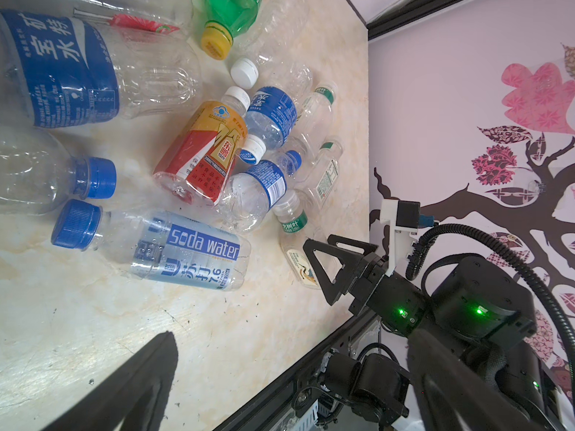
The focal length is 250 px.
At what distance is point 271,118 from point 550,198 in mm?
607

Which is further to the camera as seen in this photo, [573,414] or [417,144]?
[417,144]

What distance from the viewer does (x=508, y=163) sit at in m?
0.539

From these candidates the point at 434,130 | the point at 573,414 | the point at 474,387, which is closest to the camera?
the point at 474,387

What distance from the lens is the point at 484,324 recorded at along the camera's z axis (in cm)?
23.9

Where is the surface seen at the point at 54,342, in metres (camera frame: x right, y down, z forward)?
(-0.183, 0.093, 0.199)

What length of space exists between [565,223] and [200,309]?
2.285ft

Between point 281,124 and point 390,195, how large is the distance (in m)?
0.512

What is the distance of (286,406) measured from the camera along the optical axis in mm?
415

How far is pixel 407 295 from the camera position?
29.9cm

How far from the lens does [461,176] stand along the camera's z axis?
59.6cm

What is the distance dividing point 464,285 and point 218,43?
342 mm

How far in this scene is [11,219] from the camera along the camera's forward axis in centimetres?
17.9

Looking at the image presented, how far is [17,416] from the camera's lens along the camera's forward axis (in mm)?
186

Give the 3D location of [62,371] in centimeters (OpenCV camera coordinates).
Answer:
(-18.0, 11.6, 20.4)

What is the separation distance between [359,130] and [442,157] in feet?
0.732

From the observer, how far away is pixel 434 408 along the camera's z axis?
3.34 inches

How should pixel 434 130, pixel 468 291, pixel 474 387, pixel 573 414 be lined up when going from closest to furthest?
pixel 474 387, pixel 468 291, pixel 573 414, pixel 434 130

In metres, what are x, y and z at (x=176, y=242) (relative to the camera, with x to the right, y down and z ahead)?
(-0.095, 0.021, 0.213)

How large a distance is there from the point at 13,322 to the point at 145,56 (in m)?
0.206

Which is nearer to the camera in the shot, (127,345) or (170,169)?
(170,169)

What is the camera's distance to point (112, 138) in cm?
22.2

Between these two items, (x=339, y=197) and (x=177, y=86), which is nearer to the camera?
(x=177, y=86)
